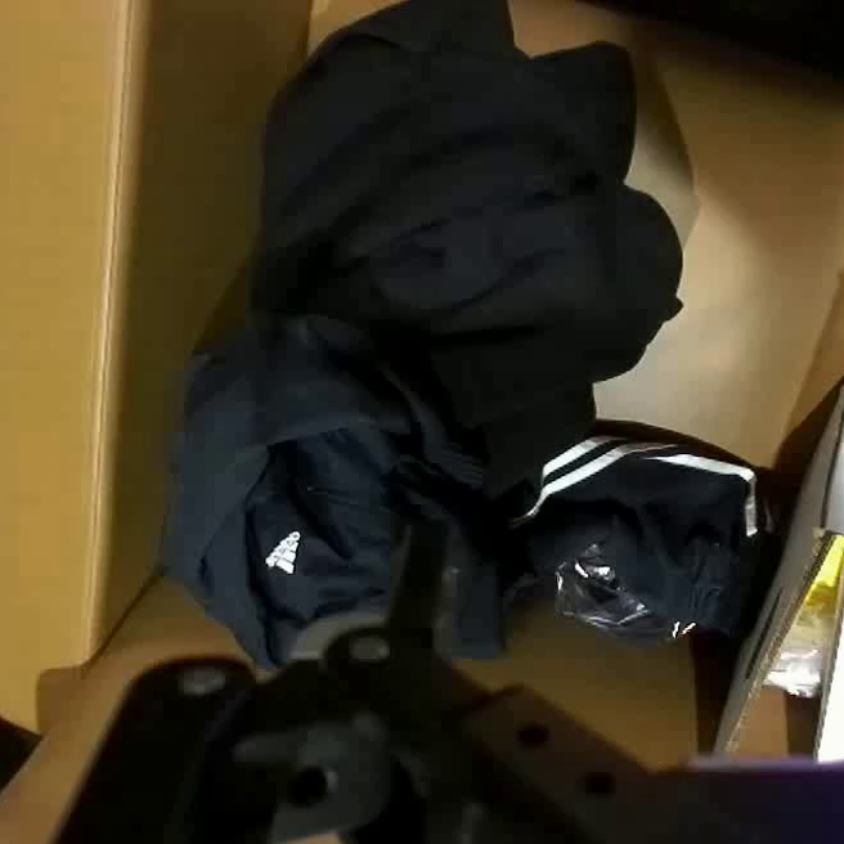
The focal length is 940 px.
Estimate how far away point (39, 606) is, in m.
0.772
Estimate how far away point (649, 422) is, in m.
0.885
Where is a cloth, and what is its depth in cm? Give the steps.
Pixel: (462, 229)
Edge pixels: (303, 70), (646, 345)
Size in pixels = sqrt((646 - 303)^2 + (345 - 70)^2) = 440 px
Real size ≈ 33.8 cm
Depth = focal length * real size / size in pixels = 940 * 33.8 / 440 = 72.2 cm
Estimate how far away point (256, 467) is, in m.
0.665
